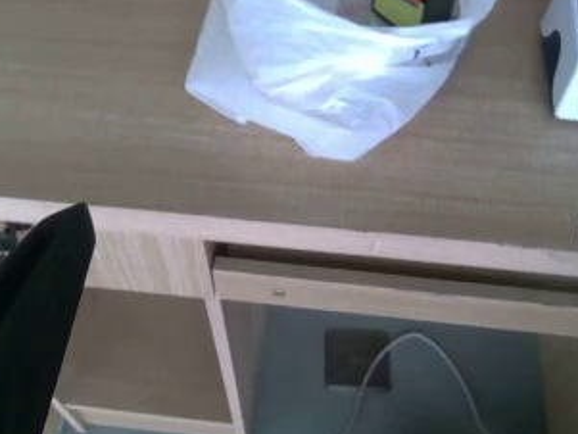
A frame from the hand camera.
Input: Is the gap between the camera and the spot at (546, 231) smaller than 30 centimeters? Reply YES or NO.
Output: NO.
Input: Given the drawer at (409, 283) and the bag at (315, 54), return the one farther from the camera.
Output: drawer
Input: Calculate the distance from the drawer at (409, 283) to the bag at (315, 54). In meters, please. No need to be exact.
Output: 0.20
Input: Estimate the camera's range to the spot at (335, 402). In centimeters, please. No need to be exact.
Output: 105
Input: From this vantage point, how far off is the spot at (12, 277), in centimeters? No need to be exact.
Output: 10
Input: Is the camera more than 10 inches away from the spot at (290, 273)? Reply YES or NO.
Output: YES.
